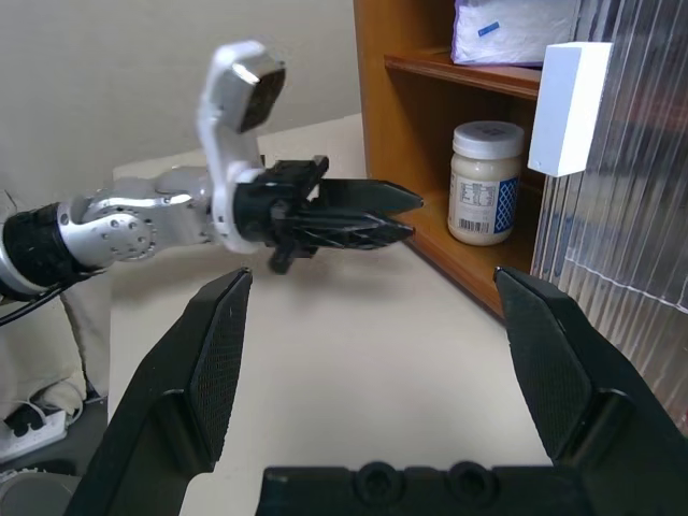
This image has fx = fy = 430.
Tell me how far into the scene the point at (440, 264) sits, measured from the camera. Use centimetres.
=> 35.2 centimetres.
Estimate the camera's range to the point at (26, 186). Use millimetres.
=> 866 millimetres.
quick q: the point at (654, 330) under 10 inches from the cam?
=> Yes.
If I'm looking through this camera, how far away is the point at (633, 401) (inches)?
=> 2.5 inches.
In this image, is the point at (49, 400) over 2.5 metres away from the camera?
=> No.
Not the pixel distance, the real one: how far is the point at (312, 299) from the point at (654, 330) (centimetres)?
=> 23.3 centimetres.
